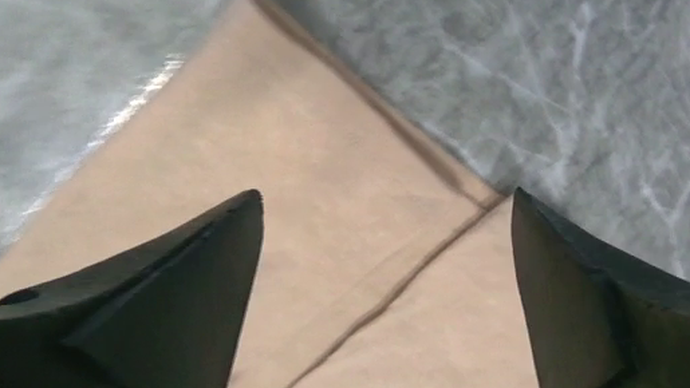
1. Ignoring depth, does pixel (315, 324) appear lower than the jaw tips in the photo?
yes
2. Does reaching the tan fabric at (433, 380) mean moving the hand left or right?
right
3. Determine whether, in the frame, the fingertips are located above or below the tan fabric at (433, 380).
above
